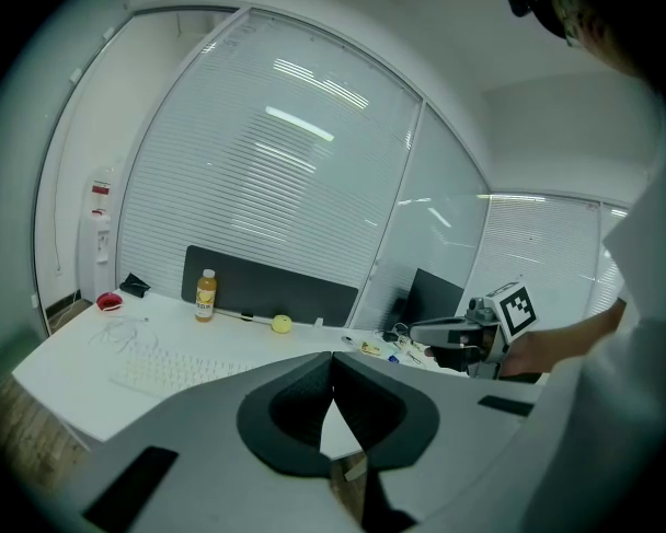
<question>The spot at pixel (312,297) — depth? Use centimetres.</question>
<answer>~69.8 centimeters</answer>
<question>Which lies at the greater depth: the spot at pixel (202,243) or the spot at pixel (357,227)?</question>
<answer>the spot at pixel (357,227)</answer>
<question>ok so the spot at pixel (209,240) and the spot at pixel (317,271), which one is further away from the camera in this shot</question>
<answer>the spot at pixel (317,271)</answer>
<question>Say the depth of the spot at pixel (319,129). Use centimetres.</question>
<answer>~57.0 centimeters</answer>
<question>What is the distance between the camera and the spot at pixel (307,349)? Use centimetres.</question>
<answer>~55.2 centimeters</answer>
